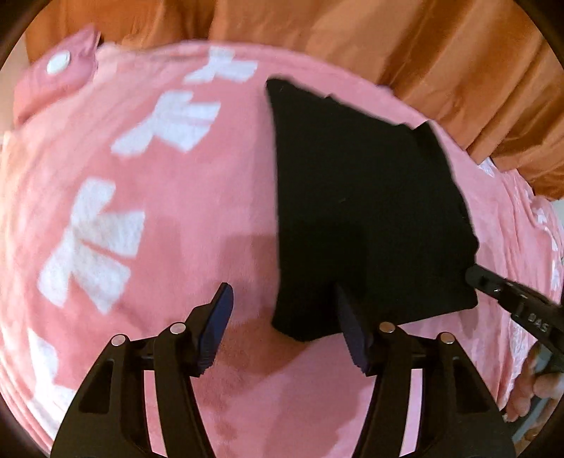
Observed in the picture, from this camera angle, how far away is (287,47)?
261mm

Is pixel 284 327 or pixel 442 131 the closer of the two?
pixel 284 327

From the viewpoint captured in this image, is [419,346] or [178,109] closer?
[419,346]

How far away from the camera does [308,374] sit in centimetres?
10.2

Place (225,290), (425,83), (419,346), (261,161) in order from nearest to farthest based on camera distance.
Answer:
(419,346), (225,290), (261,161), (425,83)

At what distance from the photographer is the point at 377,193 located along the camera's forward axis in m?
0.16

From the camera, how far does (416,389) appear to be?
0.10 m

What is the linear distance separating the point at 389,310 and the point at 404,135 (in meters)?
0.20

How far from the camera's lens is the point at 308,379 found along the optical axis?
10.0 centimetres

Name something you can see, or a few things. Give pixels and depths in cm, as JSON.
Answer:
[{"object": "black cloth", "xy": [363, 211], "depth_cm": 14.6}, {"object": "pink blanket", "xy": [141, 197], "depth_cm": 12.7}]

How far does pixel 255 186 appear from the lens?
0.15 m

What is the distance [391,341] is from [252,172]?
0.14 metres

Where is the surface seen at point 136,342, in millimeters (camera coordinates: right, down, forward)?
(-60, 46, 65)

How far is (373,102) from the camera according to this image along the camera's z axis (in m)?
0.26

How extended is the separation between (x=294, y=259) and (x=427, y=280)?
0.353ft

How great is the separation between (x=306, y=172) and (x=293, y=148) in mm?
25

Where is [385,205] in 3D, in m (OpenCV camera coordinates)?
(0.081, -0.020, 0.153)

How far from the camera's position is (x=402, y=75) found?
10.63 inches
